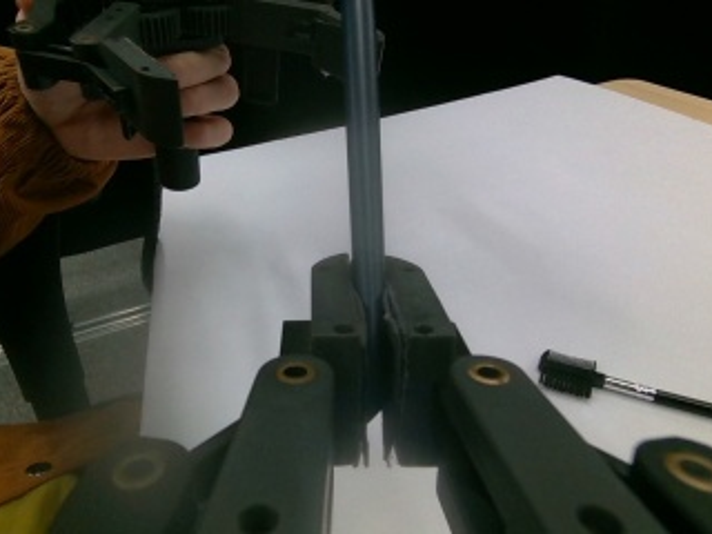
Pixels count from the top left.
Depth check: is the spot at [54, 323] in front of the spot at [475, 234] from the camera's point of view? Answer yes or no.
No
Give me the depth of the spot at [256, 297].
Roughly 0.324 meters
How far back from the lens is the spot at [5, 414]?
Roughly 1.107 meters
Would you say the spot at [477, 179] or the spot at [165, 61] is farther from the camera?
The spot at [477, 179]
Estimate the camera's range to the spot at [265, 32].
Roughly 0.216 meters
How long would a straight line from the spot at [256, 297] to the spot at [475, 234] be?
Roughly 0.162 meters
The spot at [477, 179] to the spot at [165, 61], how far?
Roughly 0.280 meters
